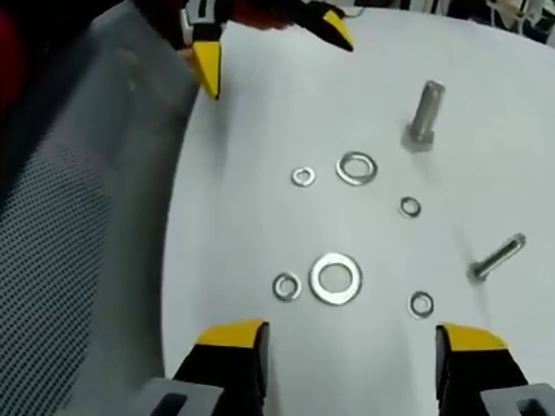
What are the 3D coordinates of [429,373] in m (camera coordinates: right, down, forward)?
(0.090, 0.108, 0.132)

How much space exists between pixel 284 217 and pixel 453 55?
0.404 meters

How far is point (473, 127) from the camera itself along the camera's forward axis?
0.789 ft

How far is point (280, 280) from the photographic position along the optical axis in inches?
7.22

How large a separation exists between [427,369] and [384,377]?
2.9cm

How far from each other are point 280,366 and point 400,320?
0.082 meters

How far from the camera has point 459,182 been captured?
8.07 inches

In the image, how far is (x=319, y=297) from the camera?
173 mm

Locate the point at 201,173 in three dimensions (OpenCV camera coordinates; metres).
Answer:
(-0.071, -0.031, 0.246)

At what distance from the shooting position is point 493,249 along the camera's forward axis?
167 mm

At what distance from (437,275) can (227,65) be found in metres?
0.368

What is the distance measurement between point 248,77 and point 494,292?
0.355 metres

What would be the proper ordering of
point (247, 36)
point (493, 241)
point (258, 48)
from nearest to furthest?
point (493, 241) < point (258, 48) < point (247, 36)

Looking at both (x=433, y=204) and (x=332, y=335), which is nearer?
(x=332, y=335)

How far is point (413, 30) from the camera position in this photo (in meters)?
0.396

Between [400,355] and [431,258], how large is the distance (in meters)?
0.075

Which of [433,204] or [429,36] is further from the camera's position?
[429,36]

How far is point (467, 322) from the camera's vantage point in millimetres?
144

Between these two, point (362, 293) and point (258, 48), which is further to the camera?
point (258, 48)

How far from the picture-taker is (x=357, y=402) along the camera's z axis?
13.2cm

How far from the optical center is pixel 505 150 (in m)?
0.218

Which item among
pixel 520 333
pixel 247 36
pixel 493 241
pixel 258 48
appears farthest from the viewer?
pixel 247 36

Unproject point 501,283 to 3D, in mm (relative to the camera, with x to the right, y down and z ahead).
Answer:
(164, 59, 151)
